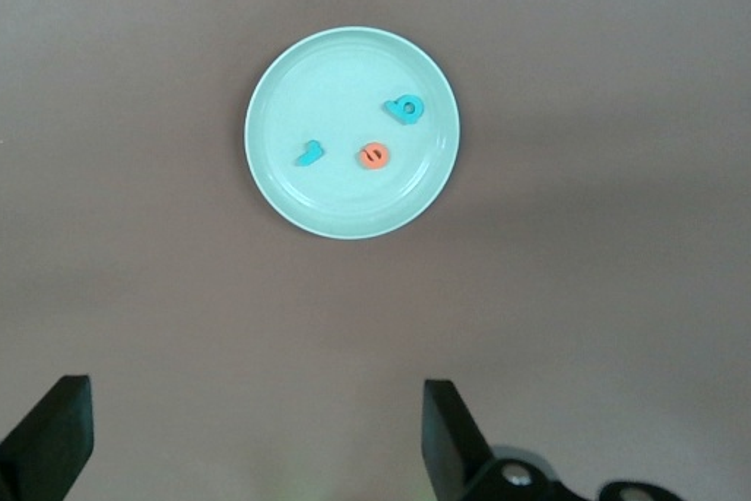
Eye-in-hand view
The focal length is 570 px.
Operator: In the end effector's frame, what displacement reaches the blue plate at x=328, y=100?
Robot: The fingertips need to go 41mm right, 97mm up and 384mm forward.
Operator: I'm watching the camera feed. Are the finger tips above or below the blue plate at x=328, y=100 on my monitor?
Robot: In the photo, the finger tips are below the blue plate at x=328, y=100.
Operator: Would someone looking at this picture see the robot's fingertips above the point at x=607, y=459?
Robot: Yes.
